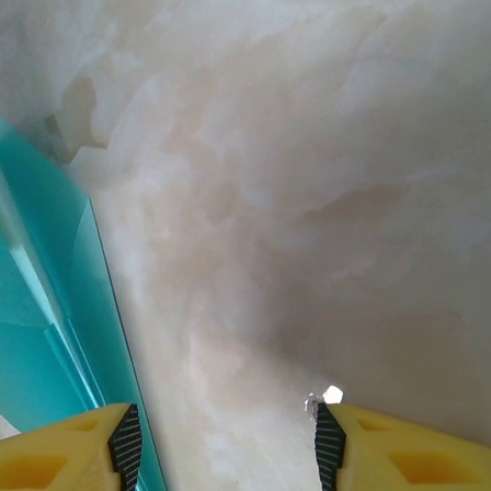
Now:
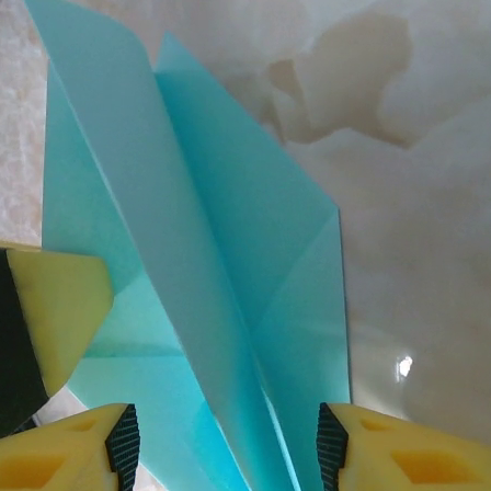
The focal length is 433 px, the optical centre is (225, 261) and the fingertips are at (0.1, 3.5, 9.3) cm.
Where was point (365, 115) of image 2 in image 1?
[87, 136]
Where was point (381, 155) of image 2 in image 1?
[98, 156]
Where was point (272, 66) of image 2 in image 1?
[46, 120]
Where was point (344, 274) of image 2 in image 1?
[100, 239]
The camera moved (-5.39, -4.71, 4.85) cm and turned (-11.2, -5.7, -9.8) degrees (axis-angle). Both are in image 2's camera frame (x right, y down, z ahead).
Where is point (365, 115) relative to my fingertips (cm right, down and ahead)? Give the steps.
Match in image 1: (87, 136)
Lens distortion: small
Without the rotation = (87, 136) rotated by (11.2, 5.7, 9.8) degrees = (155, 22)
Shift in x = 155 - 365 = -210 px
Pixels from centre = 155 - 225 = -70 px
Depth = (focal length · move right - pixels from centre · move ahead) / shift = (433 · (-5.39) - (-70) · 4.85) / (-210) = (-2333.87 - (-339.5)) / (-210) = -1994.37 / (-210) = 9.5 cm
Right of the camera = (x - centre x) · depth / focal length = (365 - 225) · 9.5 / 433 = 3.1 cm
Down from the camera = (y - centre y) · depth / focal length = (115 - 261) · 9.5 / 433 = -3.2 cm
Offset = (right, down, depth) - fingertips = (3.1, -3.2, 9.5) - (0.1, 3.5, 9.3) = (3.0, -6.7, 0.2) cm
Is that point where the fingertips would close? no
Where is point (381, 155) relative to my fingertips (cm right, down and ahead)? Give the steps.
Match in image 1: (98, 156)
Lens distortion: small
Without the rotation = (98, 156) rotated by (11.2, 5.7, 9.8) degrees = (164, 46)
Shift in x = 164 - 381 = -217 px
Pixels from centre = 164 - 225 = -61 px
Depth = (focal length · move right - pixels from centre · move ahead) / shift = (433 · (-5.39) - (-61) · 4.85) / (-217) = (-2333.87 - (-295.85)) / (-217) = -2038.02 / (-217) = 9.4 cm
Right of the camera = (x - centre x) · depth / focal length = (381 - 225) · 9.4 / 433 = 3.4 cm
Down from the camera = (y - centre y) · depth / focal length = (155 - 261) · 9.4 / 433 = -2.3 cm
Offset = (right, down, depth) - fingertips = (3.4, -2.3, 9.4) - (0.1, 3.5, 9.3) = (3.3, -5.8, 0.1) cm
Is that point where the fingertips would close? no
